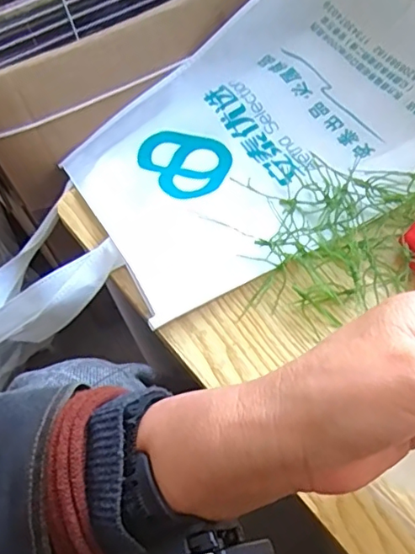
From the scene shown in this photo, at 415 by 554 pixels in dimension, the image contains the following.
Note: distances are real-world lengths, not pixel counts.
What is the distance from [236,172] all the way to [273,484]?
0.32 meters

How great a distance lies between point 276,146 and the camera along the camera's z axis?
0.51m

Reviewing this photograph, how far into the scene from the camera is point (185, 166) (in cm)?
50.6

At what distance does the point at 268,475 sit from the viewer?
0.21 meters

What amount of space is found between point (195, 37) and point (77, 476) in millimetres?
497

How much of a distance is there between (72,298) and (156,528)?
25.8 cm

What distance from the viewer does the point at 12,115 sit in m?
0.55

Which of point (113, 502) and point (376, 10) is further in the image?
point (376, 10)

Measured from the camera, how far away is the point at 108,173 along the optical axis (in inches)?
20.24

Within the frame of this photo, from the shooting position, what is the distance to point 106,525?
0.730ft

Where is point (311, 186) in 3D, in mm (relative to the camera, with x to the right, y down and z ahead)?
(88, -76, 448)

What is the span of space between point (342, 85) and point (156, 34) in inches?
7.75

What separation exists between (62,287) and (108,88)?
0.24 m

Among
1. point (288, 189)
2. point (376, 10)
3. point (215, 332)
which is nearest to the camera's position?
point (215, 332)

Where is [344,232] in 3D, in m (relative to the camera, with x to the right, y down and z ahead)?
(0.111, -0.035, 0.426)

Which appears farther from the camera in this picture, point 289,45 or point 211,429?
point 289,45

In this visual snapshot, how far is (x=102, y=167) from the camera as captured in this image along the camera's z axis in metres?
0.52

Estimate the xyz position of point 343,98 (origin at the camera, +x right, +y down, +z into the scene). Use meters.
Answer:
(0.135, -0.176, 0.526)

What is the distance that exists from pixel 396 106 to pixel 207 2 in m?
0.23

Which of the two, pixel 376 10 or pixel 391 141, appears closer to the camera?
pixel 391 141

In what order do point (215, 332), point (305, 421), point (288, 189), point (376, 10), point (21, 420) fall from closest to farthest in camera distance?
point (305, 421) → point (21, 420) → point (215, 332) → point (288, 189) → point (376, 10)

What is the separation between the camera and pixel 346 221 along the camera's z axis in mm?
428

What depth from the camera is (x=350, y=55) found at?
1.794 feet
